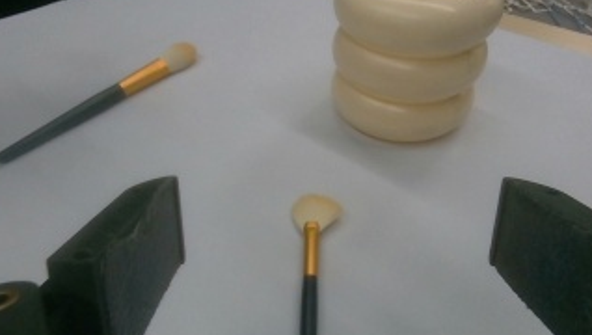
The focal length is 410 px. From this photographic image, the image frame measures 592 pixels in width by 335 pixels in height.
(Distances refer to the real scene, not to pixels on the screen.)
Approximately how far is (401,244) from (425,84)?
0.098 metres

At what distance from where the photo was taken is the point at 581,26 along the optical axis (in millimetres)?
1885

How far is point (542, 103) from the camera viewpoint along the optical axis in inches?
12.53

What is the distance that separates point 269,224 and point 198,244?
0.136ft

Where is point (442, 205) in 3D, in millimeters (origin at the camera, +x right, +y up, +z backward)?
(88, -23, -244)

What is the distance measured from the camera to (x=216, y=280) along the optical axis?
0.211 metres

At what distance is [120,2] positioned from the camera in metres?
0.478

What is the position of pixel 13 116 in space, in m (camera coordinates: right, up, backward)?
(-0.222, 0.040, -0.319)

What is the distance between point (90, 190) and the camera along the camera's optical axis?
0.260 m

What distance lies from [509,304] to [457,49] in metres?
0.141

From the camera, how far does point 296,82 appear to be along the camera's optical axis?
0.345m

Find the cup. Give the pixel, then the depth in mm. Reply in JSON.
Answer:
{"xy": [416, 43], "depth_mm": 228}

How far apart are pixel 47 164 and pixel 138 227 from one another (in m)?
0.247

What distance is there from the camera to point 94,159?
282mm

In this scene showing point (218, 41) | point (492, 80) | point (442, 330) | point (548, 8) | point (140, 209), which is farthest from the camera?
point (548, 8)

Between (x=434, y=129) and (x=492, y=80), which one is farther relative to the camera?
(x=492, y=80)

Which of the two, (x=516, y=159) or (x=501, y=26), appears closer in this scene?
(x=516, y=159)

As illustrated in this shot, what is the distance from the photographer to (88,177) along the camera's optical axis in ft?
0.880
